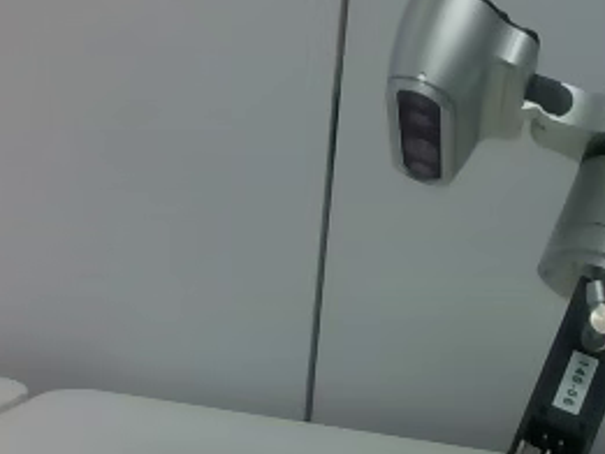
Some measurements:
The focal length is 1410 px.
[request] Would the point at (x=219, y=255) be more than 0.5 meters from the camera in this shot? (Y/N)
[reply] Y
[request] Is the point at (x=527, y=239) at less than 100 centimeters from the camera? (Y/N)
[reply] Y
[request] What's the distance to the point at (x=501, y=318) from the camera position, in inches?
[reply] Roughly 33.8 inches.
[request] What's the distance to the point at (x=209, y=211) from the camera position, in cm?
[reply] Roughly 89.6 centimeters from the viewpoint.
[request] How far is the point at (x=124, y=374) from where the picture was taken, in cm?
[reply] 92.2 centimeters from the camera.
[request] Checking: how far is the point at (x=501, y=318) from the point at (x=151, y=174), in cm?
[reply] I'd say 23.9 centimeters.
